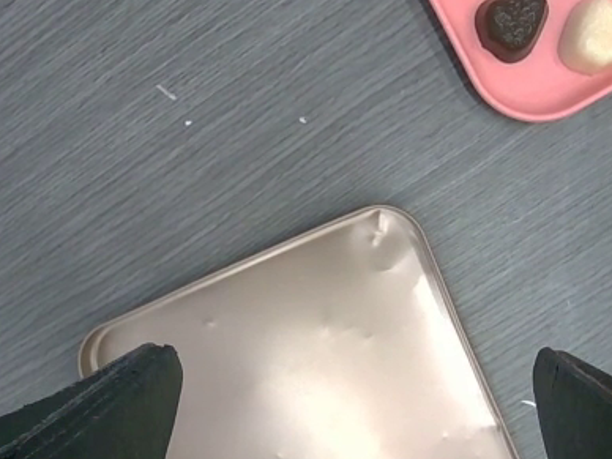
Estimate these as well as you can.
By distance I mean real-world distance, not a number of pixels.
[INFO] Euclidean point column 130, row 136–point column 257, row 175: 6.5 centimetres
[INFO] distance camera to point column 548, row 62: 28.4 centimetres
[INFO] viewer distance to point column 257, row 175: 30.9 centimetres
